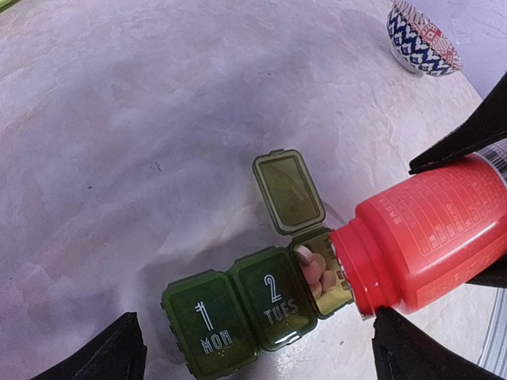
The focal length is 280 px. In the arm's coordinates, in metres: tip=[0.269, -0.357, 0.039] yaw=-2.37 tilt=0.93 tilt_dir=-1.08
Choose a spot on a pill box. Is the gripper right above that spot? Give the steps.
Pill box: pixel (257, 306)
Where the gripper would land: (251, 327)
Error right in the image ≈ 0.003 m
Error up in the image ≈ 0.009 m
Image right, in the arm's axes = (cos(yaw), sin(yaw)) = (cos(-2.37), sin(-2.37)) = (-0.717, -0.697)
Image up, in the arm's axes = (-sin(yaw), cos(yaw)) = (0.697, -0.717)
Move = error right × image right + error up × image up = 0.003 × (-0.717, -0.697) + 0.009 × (0.697, -0.717) = (0.004, -0.009) m
Goal = tip + move = (0.269, -0.357) + (0.004, -0.009) = (0.273, -0.366) m
Length of the move = √(0.004² + (-0.009)²) = 0.010 m
Lined up (within 0.02 m)? 0.010 < 0.02, so yes
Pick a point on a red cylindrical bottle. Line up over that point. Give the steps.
Red cylindrical bottle: pixel (416, 241)
Where the gripper would land: (251, 327)
Error right in the image ≈ 0.040 m
Error up in the image ≈ 0.024 m
Image right, in the arm's axes = (cos(yaw), sin(yaw)) = (cos(-2.37), sin(-2.37)) = (-0.717, -0.697)
Image up, in the arm's axes = (-sin(yaw), cos(yaw)) = (0.697, -0.717)
Move = error right × image right + error up × image up = 0.040 × (-0.717, -0.697) + 0.024 × (0.697, -0.717) = (-0.012, -0.045) m
Goal = tip + move = (0.269, -0.357) + (-0.012, -0.045) = (0.257, -0.402) m
Length of the move = √((-0.012)² + (-0.045)²) = 0.047 m
Lined up to begin with (within 0.02 m)? 0.047 ≥ 0.02, so no
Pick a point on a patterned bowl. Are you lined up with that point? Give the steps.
Patterned bowl: pixel (420, 47)
Where the gripper would land: (251, 327)
Error right in the image ≈ 0.184 m
Error up in the image ≈ 0.237 m
Image right, in the arm's axes = (cos(yaw), sin(yaw)) = (cos(-2.37), sin(-2.37)) = (-0.717, -0.697)
Image up, in the arm's axes = (-sin(yaw), cos(yaw)) = (0.697, -0.717)
Move = error right × image right + error up × image up = 0.184 × (-0.717, -0.697) + 0.237 × (0.697, -0.717) = (0.033, -0.298) m
Goal = tip + move = (0.269, -0.357) + (0.033, -0.298) = (0.302, -0.655) m
Length of the move = √(0.033² + (-0.298)²) = 0.300 m
Lined up (within 0.02 m)? 0.300 ≥ 0.02, so no
